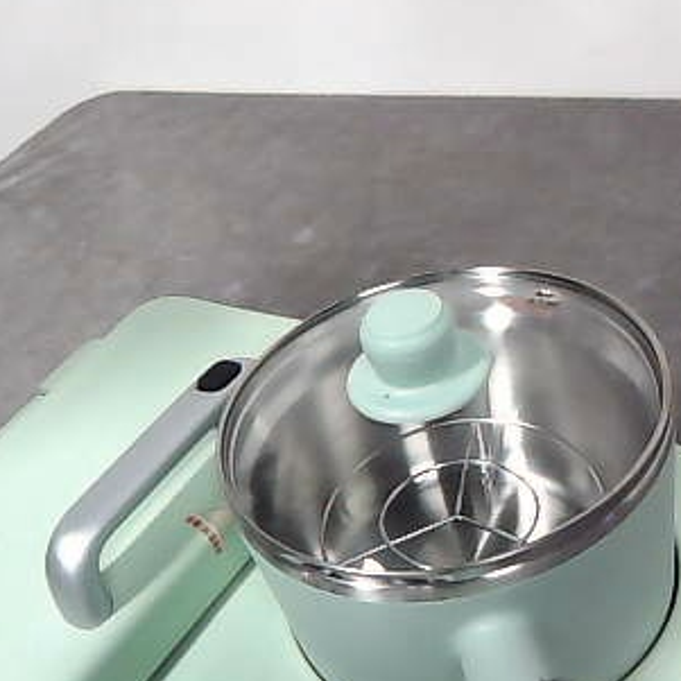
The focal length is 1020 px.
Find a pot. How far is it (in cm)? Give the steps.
Position in the image: (446, 453)
Endpoints: (205, 375), (648, 649)
Size in pixels = √((648 − 205)² + (649 − 375)²) = 521 px
True size ≈ 20.5 cm
Distance = focal length × true size ÷ size in pixels = 1020 × 20.5 ÷ 521 = 40.1 cm
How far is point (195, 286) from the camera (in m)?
0.751
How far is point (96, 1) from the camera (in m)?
1.018
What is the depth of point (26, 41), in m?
1.125
